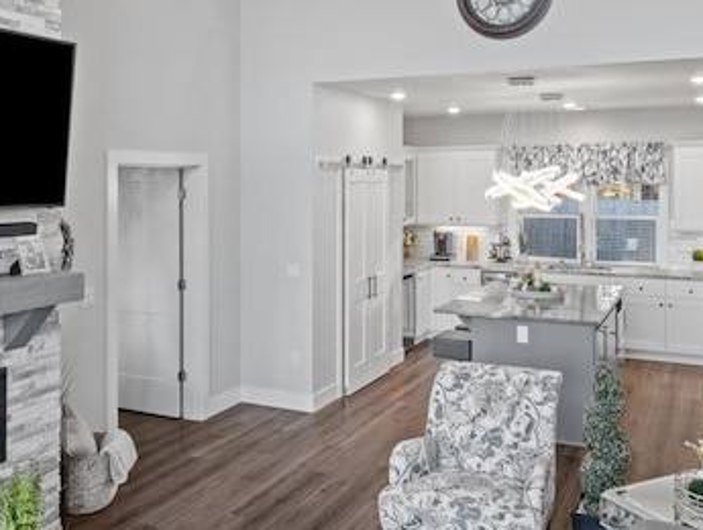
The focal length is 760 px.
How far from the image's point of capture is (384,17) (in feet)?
18.5

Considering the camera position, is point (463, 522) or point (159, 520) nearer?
point (463, 522)

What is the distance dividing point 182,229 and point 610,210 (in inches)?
204

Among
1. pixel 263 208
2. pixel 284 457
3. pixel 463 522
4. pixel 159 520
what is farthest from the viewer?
pixel 263 208

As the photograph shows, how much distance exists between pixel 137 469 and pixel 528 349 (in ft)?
9.61

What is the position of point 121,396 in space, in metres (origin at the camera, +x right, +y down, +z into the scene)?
(-1.87, 1.05, 6.36)

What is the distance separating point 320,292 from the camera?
6342mm

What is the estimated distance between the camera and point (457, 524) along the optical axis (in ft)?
11.6

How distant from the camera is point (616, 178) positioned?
857 cm

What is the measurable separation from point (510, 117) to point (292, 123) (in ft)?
12.7

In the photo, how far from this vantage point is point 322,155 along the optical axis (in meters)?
6.21

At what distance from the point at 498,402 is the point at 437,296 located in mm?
5246

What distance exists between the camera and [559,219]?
9041mm

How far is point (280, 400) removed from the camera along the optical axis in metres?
6.38

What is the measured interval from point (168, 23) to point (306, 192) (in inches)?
66.1

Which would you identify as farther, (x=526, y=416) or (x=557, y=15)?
(x=557, y=15)

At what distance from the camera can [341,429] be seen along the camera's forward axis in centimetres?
590

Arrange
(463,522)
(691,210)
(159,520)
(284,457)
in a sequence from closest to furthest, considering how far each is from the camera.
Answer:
(463,522) < (159,520) < (284,457) < (691,210)

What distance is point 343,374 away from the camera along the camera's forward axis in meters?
6.76

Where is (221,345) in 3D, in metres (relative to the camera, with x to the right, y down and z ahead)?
(-1.04, 0.63, 6.22)

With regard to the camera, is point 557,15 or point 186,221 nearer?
point 557,15

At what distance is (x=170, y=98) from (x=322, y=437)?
8.90ft

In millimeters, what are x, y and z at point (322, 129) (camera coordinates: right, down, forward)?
(-235, -1132, 6202)
